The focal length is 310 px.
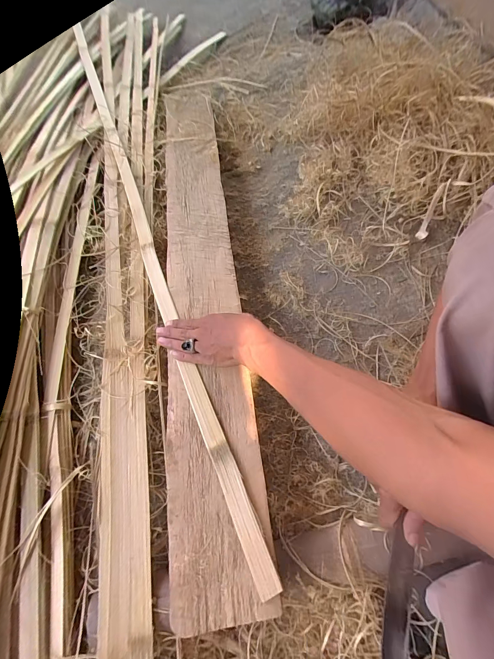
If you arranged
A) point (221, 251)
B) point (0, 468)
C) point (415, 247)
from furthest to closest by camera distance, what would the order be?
point (415, 247)
point (221, 251)
point (0, 468)

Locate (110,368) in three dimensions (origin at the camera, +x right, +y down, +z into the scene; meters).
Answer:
(-0.229, 0.066, 0.521)

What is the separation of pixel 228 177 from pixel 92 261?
1.293 ft

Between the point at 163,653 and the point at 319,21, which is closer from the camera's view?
the point at 163,653

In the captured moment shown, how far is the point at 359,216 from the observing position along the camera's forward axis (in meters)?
0.697

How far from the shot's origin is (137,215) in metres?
0.657

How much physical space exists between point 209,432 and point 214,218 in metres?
0.413

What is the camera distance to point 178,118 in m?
0.764

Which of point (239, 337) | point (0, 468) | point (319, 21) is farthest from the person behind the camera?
point (319, 21)

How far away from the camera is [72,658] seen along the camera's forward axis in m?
0.386

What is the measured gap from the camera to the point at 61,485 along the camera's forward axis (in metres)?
0.462

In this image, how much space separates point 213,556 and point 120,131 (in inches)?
36.05

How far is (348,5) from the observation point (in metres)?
1.013

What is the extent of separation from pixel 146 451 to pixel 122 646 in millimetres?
218

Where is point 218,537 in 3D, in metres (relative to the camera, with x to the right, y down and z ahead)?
(-0.034, 0.250, 0.372)

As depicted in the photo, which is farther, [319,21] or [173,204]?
[319,21]

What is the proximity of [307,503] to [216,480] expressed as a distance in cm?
16.1

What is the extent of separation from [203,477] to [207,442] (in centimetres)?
4.3

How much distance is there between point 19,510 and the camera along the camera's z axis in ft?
1.484

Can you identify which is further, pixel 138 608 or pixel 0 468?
pixel 0 468

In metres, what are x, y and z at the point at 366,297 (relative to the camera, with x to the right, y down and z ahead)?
(0.239, -0.064, 0.622)

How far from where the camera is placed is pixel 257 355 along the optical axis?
34.6 centimetres

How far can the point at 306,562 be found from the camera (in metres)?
0.398
